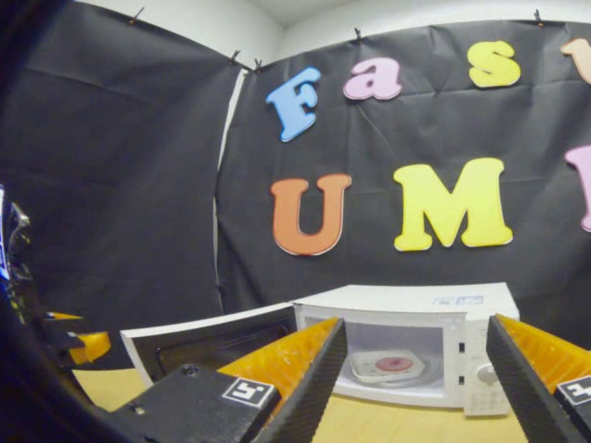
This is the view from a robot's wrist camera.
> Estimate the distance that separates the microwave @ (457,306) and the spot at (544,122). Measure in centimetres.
70.3 centimetres.
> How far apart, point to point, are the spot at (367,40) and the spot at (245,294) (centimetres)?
126.8 centimetres.
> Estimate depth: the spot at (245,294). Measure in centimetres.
108.1 centimetres.
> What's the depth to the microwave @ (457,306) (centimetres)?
37.6 centimetres.
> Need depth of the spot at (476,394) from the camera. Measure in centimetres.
29.7 centimetres.
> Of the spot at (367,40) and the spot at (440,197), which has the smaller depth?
The spot at (440,197).
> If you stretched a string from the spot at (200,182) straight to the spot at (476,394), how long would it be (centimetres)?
116.7 centimetres.
